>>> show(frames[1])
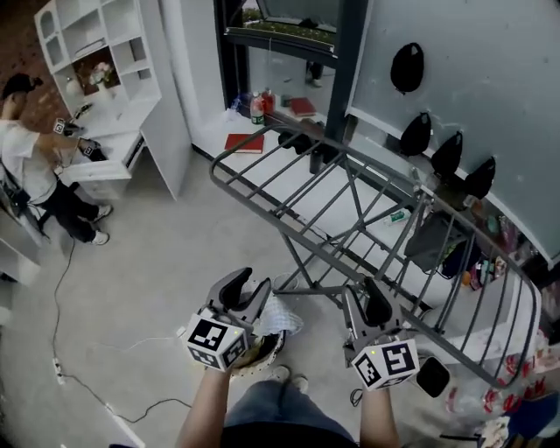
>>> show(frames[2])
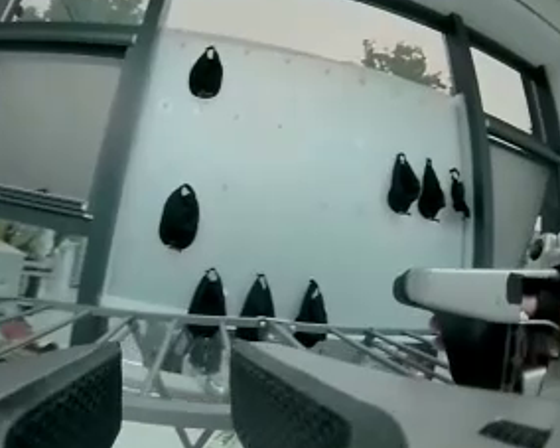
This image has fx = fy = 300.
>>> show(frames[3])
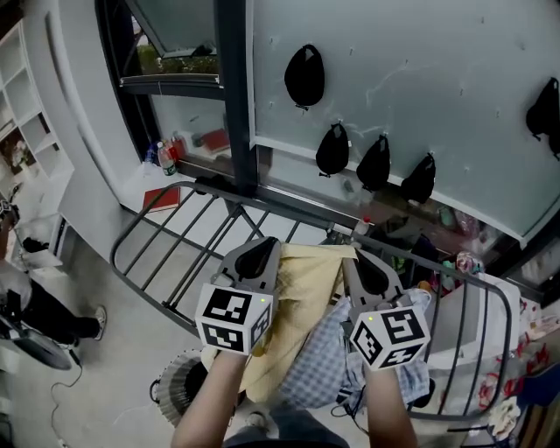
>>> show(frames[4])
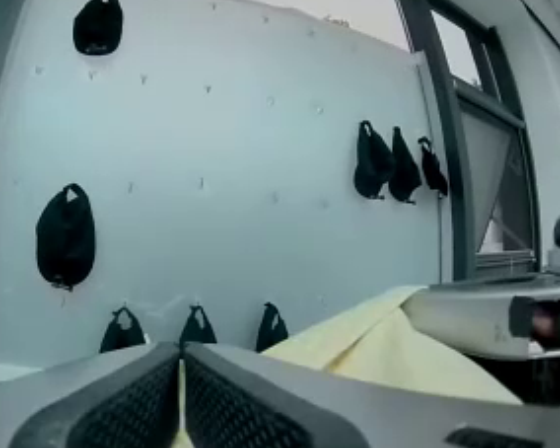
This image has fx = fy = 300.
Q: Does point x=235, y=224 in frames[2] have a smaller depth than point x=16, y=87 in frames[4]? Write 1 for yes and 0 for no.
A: 0
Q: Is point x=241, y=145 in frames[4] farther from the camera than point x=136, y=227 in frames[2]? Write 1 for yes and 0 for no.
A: 0
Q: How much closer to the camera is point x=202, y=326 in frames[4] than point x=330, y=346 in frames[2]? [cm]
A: 60.9 centimeters
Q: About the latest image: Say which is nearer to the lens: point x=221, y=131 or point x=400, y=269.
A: point x=221, y=131
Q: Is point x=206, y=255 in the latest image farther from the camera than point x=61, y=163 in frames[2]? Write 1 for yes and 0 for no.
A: 0
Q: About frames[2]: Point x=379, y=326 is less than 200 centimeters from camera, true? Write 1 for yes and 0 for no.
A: 1
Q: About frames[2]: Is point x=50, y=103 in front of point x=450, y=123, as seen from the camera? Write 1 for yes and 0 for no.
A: 1
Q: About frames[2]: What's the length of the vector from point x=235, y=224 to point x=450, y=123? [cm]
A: about 126.0 centimeters
